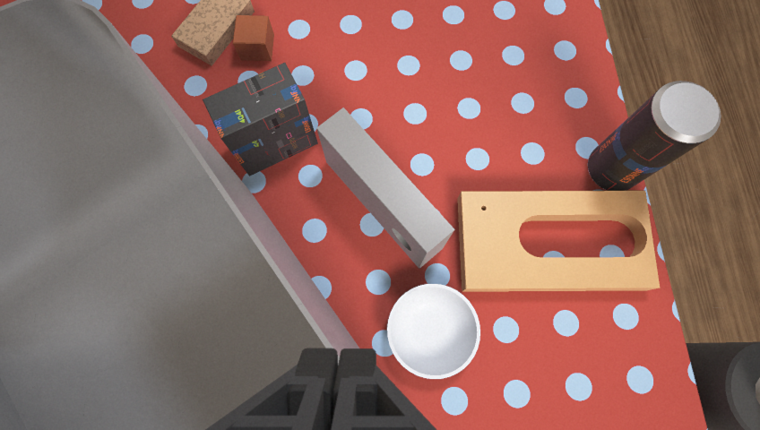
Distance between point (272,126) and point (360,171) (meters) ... 0.091
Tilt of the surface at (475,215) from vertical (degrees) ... 90
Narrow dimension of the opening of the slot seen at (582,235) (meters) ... 0.041
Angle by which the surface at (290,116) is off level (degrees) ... 90
